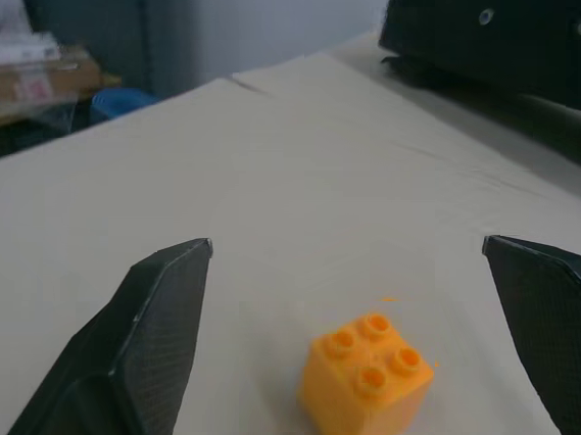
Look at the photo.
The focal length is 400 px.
The point at (160, 415) lies at roughly 68mm from the camera.
The scene depth at the point at (405, 368) is 120mm.
Of the point at (573, 308) and the point at (247, 374), the one with the larger depth is the point at (247, 374).
The point at (136, 301) is at a depth of 67mm.
The camera sees the point at (526, 259) at a depth of 83mm.
The camera sees the point at (405, 424) at a depth of 134mm.
A straight line from the point at (526, 259) to the point at (160, 415) would be 77mm long.
